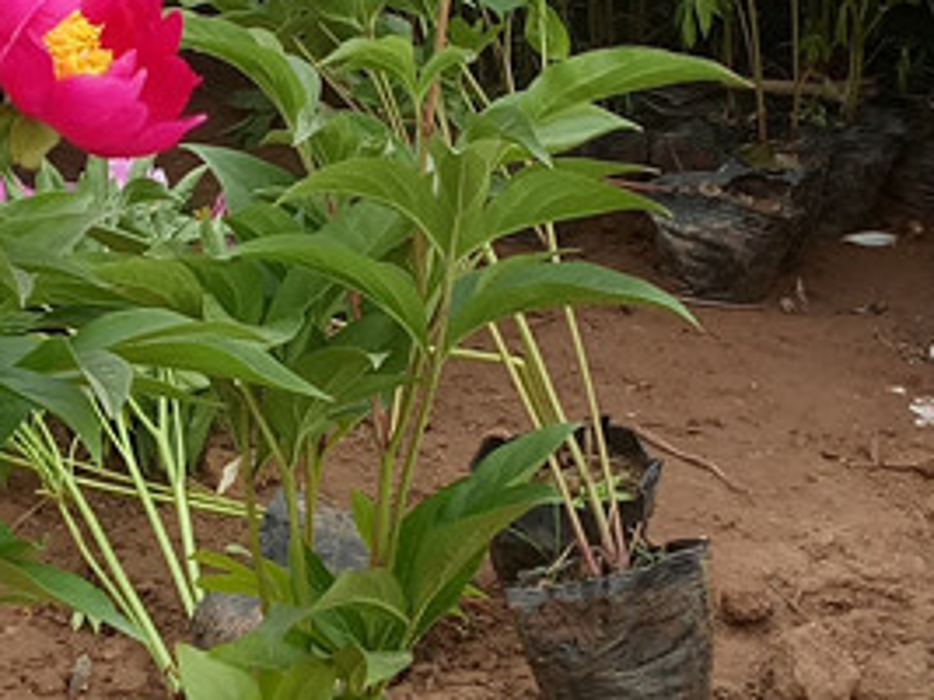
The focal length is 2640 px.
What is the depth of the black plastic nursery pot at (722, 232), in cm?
320.9
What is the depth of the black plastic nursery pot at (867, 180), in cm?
331.8
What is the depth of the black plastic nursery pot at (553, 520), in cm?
251.0
